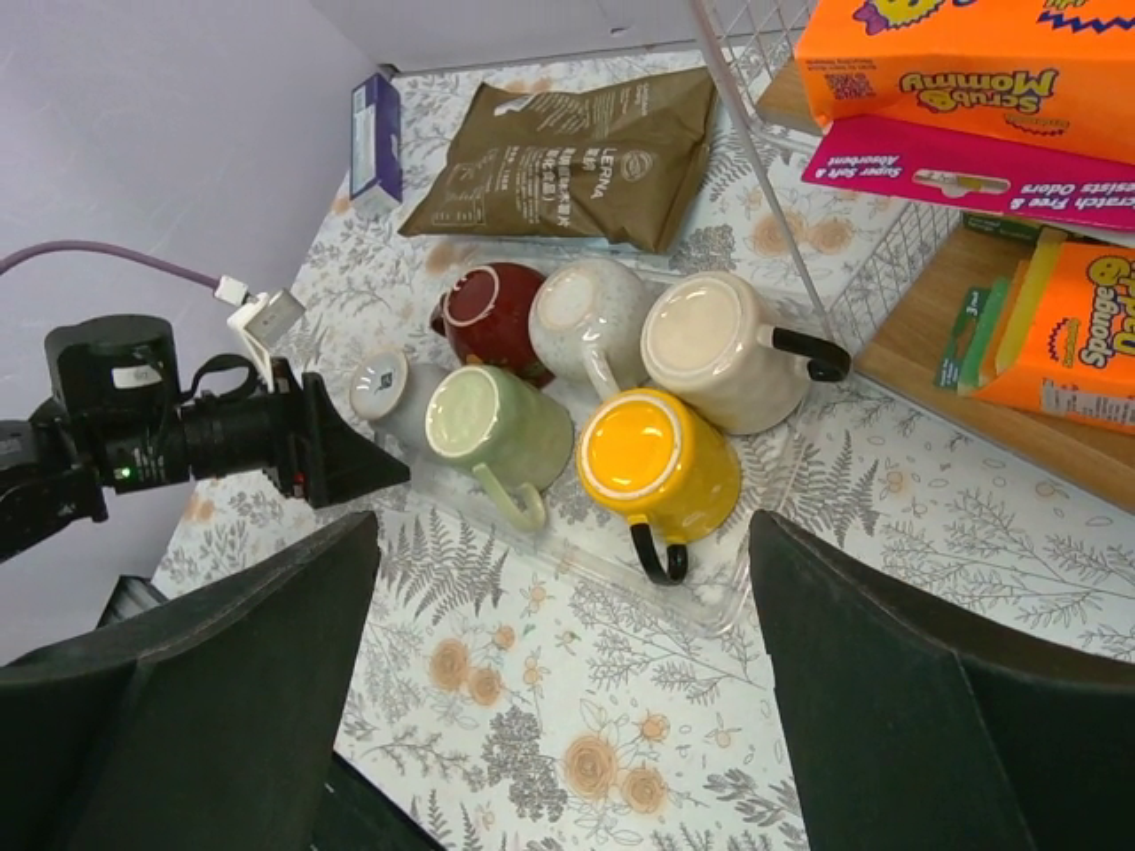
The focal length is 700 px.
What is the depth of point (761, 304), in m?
0.421
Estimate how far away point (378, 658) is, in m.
0.601
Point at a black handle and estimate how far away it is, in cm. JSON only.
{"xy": [829, 362], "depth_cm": 42.1}
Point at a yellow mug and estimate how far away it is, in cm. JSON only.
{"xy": [657, 465], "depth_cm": 42.3}
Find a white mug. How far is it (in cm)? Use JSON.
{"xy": [715, 344], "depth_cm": 42.3}
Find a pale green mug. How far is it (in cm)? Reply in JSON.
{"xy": [493, 426], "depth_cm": 49.7}
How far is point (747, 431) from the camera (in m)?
0.479
